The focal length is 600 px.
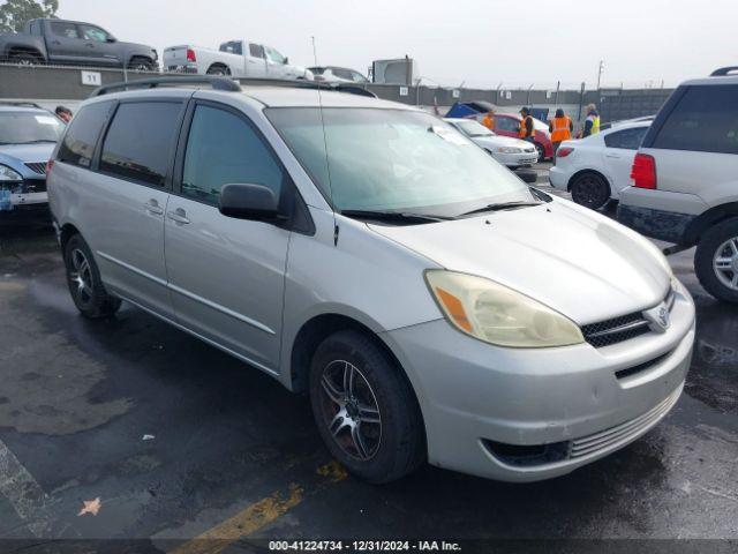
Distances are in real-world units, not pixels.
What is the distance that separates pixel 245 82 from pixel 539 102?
108 ft

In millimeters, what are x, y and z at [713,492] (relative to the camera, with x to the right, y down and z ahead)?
(1568, 980, 2719)

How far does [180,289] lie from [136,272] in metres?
0.59

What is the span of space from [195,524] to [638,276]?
2.28 meters

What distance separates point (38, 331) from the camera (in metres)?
4.74

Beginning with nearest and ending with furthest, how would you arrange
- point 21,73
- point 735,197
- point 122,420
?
point 122,420 < point 735,197 < point 21,73

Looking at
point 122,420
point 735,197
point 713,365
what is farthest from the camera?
point 735,197

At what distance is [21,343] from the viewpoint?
4.52 metres

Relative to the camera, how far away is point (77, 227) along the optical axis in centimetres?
466

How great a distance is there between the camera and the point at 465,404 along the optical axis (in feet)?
7.54

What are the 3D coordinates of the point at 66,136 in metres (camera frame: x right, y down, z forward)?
(-2.54, -1.18, 5.01)

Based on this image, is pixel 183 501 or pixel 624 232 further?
pixel 624 232

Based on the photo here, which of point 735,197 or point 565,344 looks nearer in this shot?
point 565,344

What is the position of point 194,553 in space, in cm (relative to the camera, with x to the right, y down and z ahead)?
(-69, 109, 235)

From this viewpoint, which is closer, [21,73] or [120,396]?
[120,396]

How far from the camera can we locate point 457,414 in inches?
91.8

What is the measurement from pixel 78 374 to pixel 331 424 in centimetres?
205

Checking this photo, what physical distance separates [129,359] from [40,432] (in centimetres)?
99

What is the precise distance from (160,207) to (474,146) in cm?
208

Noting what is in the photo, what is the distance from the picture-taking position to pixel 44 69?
17.7 m

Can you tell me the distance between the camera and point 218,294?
3.35 metres

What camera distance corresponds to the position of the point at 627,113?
89.9 ft

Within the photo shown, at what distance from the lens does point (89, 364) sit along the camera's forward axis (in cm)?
413
